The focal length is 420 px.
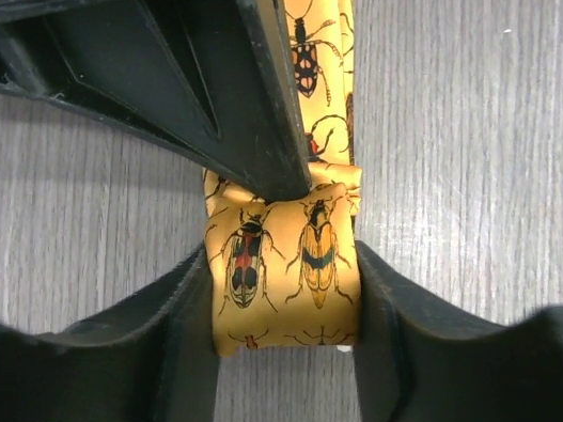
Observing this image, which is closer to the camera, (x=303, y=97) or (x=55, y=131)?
(x=303, y=97)

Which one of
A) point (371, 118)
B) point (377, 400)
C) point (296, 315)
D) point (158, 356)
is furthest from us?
point (371, 118)

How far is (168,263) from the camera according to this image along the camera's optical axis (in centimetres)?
15.7

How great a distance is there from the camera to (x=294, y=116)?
0.359 ft

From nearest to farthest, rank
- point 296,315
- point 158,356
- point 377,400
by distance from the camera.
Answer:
point 158,356 → point 377,400 → point 296,315

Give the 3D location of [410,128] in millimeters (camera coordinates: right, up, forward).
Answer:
(48, 31, 154)

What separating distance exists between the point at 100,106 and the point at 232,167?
0.037 metres

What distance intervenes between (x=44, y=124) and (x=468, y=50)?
0.537 ft

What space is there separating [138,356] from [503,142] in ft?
0.475

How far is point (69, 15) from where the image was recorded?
0.094m

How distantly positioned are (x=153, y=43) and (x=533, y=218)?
14.0 cm

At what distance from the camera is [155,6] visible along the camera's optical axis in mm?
85

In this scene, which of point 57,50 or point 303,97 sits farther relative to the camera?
point 303,97

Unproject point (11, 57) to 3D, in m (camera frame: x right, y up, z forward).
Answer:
(-0.061, 0.035, 0.095)

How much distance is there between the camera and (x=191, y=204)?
15.7cm

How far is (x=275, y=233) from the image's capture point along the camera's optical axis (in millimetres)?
120

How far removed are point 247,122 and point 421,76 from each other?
0.082 metres

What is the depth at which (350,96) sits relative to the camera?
0.465 ft

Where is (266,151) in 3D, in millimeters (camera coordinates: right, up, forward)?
(-4, 16, 113)

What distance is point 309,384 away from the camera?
0.153 metres

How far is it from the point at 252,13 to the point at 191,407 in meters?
0.085

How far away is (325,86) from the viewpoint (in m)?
0.129

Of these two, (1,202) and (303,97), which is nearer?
(303,97)
